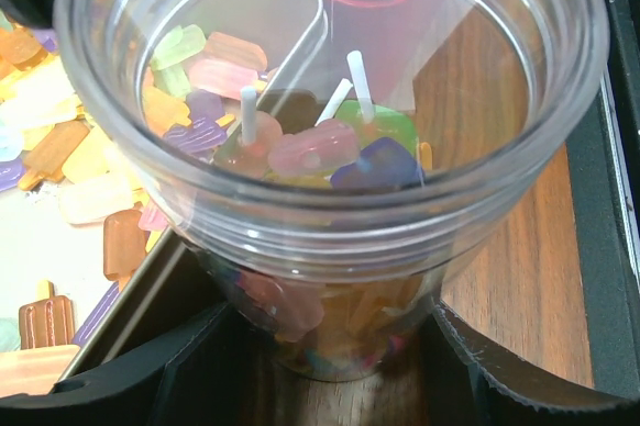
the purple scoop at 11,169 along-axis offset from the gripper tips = 47 mm
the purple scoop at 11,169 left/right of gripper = left
